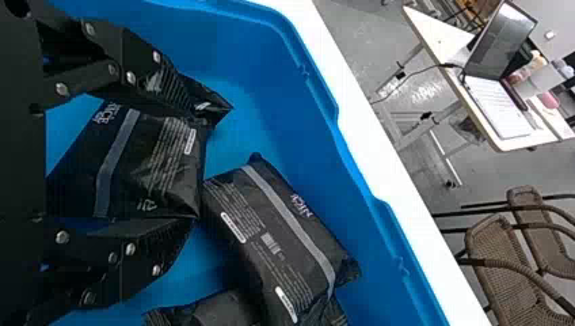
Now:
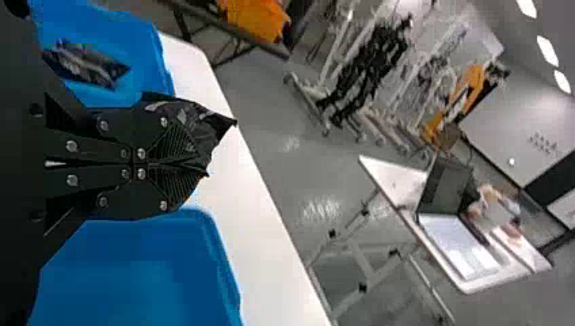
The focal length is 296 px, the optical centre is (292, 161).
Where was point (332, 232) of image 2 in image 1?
hidden
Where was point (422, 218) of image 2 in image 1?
[467, 78]
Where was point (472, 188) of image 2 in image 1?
[526, 50]
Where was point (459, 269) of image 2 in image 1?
[496, 129]
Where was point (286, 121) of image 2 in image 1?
out of view
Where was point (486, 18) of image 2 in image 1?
out of view
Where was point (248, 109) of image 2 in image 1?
out of view
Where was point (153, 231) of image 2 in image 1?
[227, 34]
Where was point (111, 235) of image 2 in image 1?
[183, 32]
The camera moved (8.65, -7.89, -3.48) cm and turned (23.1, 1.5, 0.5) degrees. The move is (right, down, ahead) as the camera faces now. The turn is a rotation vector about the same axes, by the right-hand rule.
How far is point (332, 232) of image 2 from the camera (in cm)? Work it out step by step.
Match in image 1: hidden, so can't triangulate
Depth ≈ 136.2 cm
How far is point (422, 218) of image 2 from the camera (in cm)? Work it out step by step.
Match in image 1: (467, 78)
Lens distortion: small
With the camera's turn undone = (467, 78) rotated by (-23.1, -1.5, -0.5) degrees = (452, 199)
Parallax in x = 452 - 422 = 30 px
Pixels from centre = 452 - 292 = 160 px
Depth = (focal length * move right - pixels from centre * move ahead) / parallax = (296 * 8.65 - 160 * (-3.48)) / 30 = (2560.4 - (-556.8)) / 30 = 3117.2 / 30 = 103.9 cm
